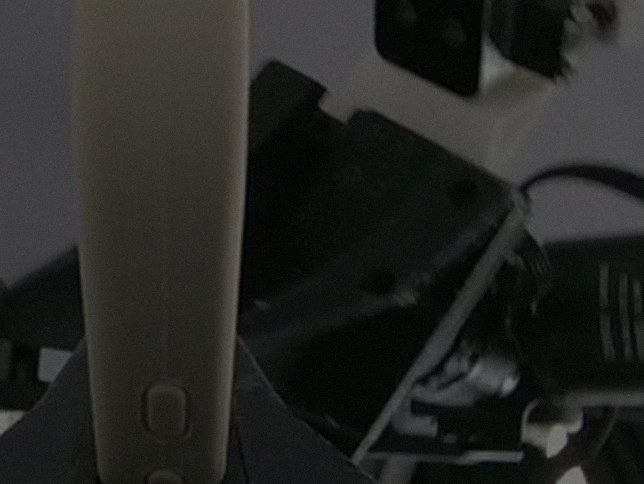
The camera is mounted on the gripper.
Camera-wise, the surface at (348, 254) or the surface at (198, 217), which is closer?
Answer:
The surface at (198, 217)
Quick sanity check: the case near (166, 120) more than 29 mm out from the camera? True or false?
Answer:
True
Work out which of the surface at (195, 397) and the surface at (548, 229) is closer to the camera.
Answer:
The surface at (195, 397)
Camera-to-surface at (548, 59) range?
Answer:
281 mm
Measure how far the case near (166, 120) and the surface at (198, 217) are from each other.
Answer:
8 mm
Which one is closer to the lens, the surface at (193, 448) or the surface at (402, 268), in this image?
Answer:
The surface at (193, 448)
